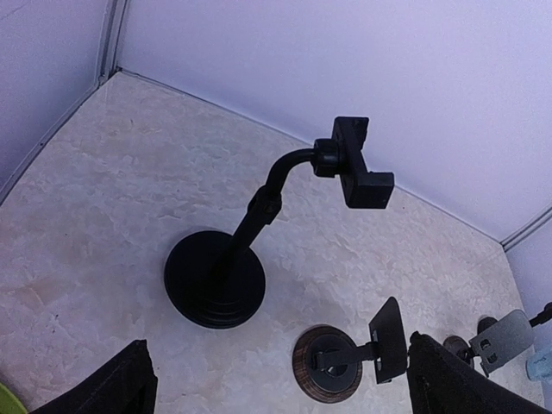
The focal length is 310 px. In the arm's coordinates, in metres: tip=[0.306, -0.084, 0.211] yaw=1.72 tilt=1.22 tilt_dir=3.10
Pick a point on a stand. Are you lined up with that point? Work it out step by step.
Stand: at (213, 271)
Where the gripper would land if lowered straight down: (178, 396)
Error right in the image: about 0.018 m
Error up in the image: about 0.129 m
Image right, in the arm's axes = (cos(yaw), sin(yaw)) = (cos(1.72), sin(1.72)) = (-0.149, 0.989)
Image up, in the arm's axes = (-sin(yaw), cos(yaw)) = (-0.989, -0.149)
Move = error right * image right + error up * image up = 0.018 * (-0.149, 0.989) + 0.129 * (-0.989, -0.149) = (-0.130, -0.001) m
New position = tip + move = (0.306, -0.084) + (-0.130, -0.001) = (0.176, -0.085) m
Distance to move = sqrt((-0.130)^2 + (-0.001)^2) = 0.130 m
Lined up (within 0.02 m)? 0.130 >= 0.02, so no
